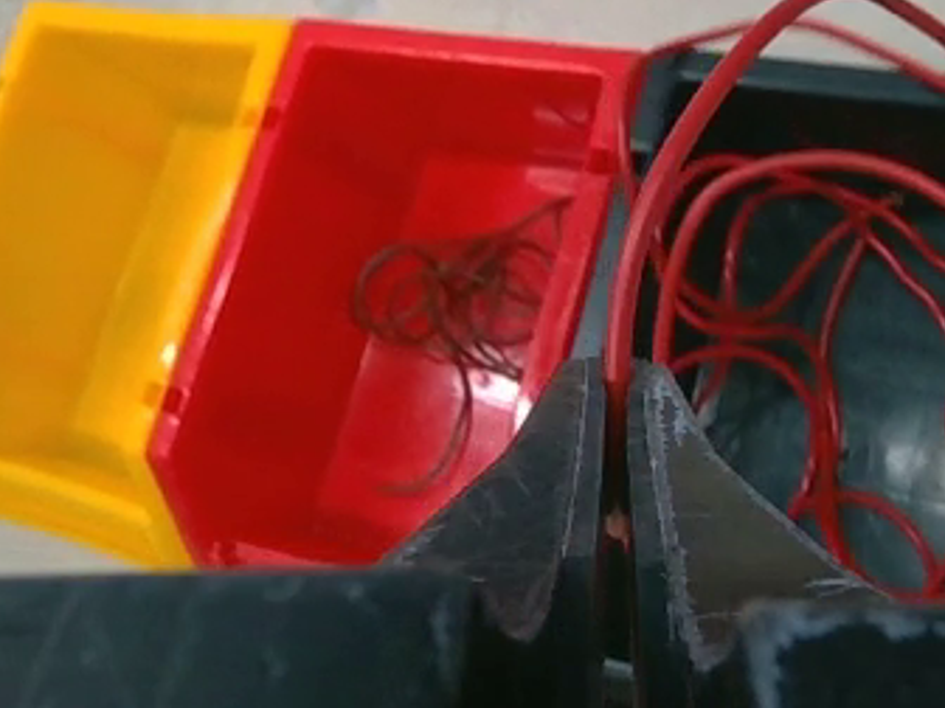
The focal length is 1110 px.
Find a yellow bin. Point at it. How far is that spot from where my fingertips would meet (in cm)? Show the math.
Where the fingertips would meet: at (619, 389), depth ~ 14.9 cm
Yellow bin: at (49, 307), depth ~ 40.7 cm
Forward = object depth - fingertip depth = 40.7 - 14.9 = 25.8 cm
Right of the fingertips ~ -21.3 cm
Down from the fingertips ~ 0.1 cm
Total distance = sqrt(forward**2 + right**2 + down**2) = sqrt(25.8**2 + (-21.3)**2 + 0.1**2) = 33.5 cm
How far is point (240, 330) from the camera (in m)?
0.330
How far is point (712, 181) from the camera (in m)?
0.321
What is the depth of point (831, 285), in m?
0.339
